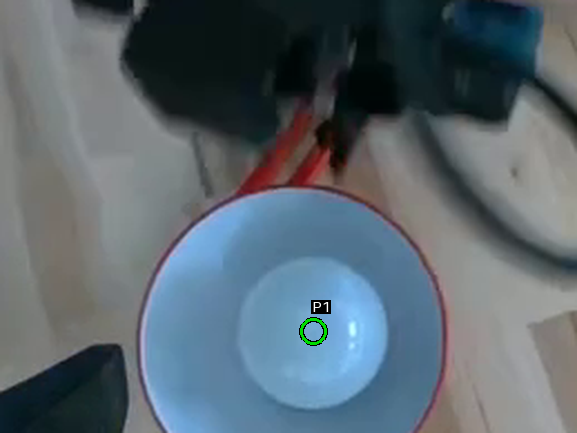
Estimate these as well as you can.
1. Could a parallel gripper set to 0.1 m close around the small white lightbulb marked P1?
yes
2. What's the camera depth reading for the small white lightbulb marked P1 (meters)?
0.287 m
